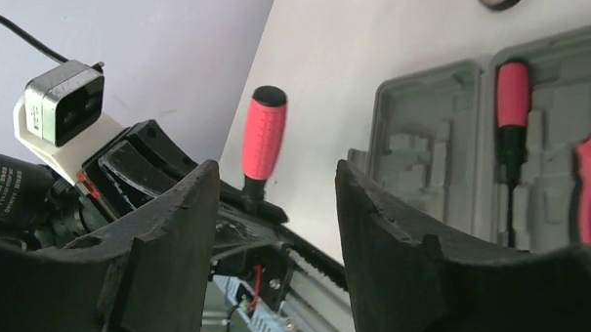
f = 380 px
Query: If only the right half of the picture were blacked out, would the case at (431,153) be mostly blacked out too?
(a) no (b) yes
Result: (b) yes
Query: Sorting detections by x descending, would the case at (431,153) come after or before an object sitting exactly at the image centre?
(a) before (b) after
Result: (a) before
